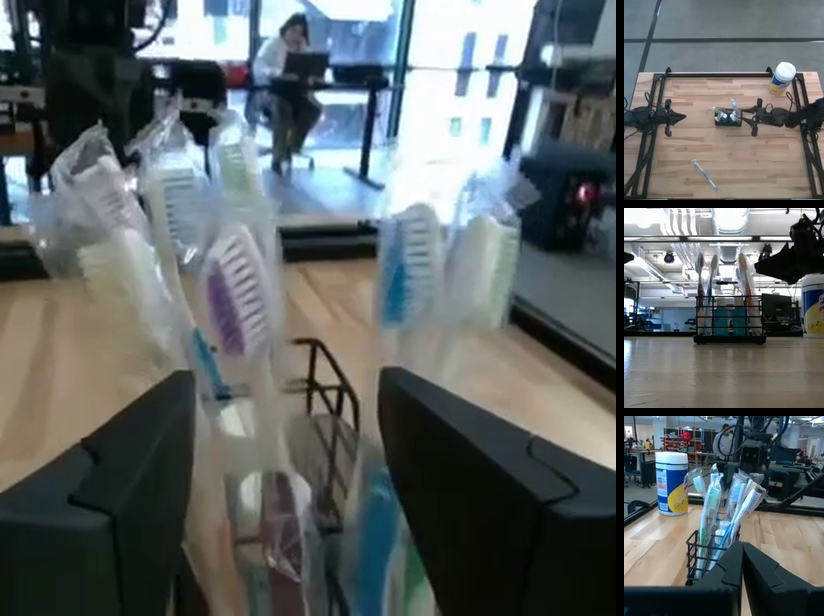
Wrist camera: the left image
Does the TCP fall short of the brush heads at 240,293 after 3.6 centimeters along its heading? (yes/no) No
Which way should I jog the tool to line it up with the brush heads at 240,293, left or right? Left, that's it.
